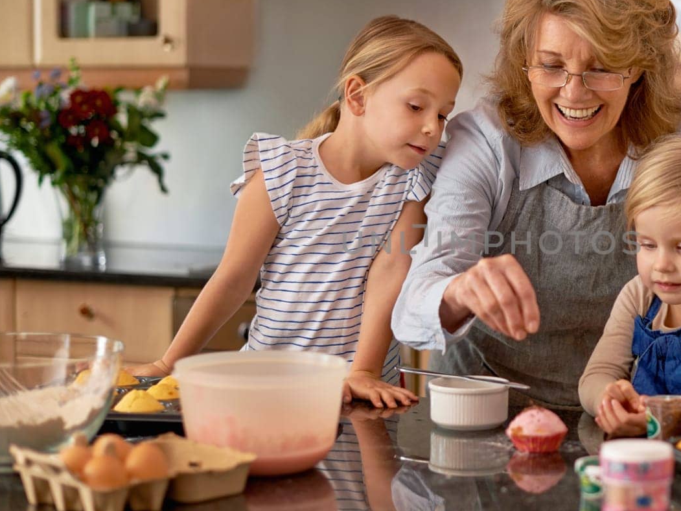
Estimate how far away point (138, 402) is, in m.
1.304
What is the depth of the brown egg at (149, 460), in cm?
101.0
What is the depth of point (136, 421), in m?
1.276
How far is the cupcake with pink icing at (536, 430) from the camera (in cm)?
123.1
